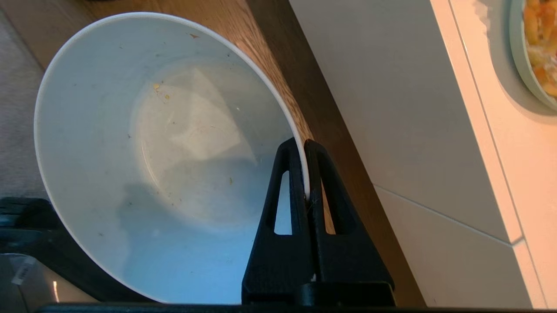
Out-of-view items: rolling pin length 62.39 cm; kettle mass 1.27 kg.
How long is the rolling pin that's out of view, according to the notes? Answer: The rolling pin is 62.39 cm long.
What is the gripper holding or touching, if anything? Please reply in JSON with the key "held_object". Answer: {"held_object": "white bowl"}
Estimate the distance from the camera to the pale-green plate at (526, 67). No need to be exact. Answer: 253 millimeters
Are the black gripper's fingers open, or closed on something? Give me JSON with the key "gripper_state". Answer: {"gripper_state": "closed"}
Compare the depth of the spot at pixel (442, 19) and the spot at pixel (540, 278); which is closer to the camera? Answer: The spot at pixel (442, 19)
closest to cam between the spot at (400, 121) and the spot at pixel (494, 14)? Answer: The spot at pixel (494, 14)
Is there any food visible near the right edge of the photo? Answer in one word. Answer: Yes
